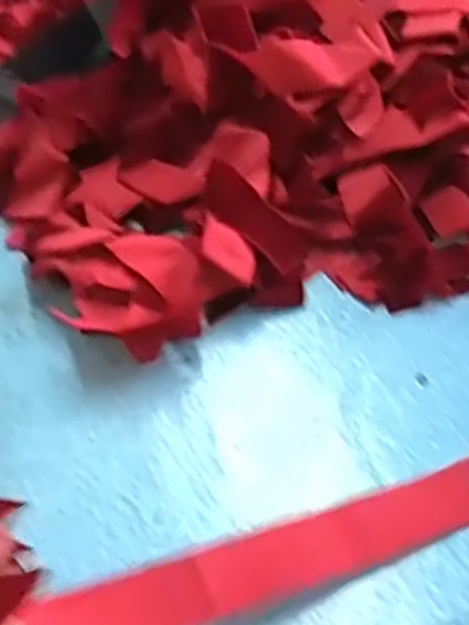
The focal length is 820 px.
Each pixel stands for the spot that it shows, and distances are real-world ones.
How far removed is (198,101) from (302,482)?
298 millimetres

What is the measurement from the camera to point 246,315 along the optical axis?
59.5 cm

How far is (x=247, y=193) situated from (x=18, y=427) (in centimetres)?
22.6

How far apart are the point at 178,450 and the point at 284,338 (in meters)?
0.111

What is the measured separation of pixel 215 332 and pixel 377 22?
10.88 inches

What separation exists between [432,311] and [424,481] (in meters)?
0.138

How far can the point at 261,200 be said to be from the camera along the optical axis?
1.957 ft

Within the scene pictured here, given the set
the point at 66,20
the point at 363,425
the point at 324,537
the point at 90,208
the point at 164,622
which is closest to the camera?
the point at 164,622

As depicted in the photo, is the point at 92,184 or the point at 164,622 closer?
the point at 164,622

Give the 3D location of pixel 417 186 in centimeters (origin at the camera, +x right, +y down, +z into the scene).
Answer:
(14.1, -9.7, 62.3)

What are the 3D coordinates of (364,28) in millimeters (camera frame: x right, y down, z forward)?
(101, -220, 624)

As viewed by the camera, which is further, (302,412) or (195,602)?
(302,412)

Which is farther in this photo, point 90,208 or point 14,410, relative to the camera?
point 90,208

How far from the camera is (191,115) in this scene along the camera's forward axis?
2.068ft

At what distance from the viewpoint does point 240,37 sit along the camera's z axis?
611 mm

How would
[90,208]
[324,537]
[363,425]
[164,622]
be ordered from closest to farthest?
[164,622], [324,537], [363,425], [90,208]

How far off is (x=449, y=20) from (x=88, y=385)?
15.22 inches

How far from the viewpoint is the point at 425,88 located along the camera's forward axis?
23.56 inches

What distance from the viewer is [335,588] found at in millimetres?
482

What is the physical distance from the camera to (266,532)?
0.483 m

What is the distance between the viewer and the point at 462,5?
0.647 meters

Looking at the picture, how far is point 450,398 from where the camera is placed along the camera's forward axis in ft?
1.857

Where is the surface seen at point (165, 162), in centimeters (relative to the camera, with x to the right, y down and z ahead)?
(-5.3, -11.6, 63.4)
